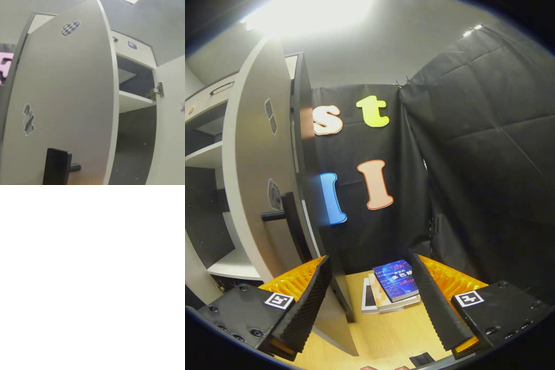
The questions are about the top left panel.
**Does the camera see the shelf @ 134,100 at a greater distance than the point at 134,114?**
no

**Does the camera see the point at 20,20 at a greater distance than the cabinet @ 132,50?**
yes

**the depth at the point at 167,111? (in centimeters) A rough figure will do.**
~43cm

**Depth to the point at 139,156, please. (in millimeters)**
~482mm

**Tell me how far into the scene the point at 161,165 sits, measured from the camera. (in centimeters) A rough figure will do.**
~37cm

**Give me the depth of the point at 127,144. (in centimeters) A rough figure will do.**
~57cm

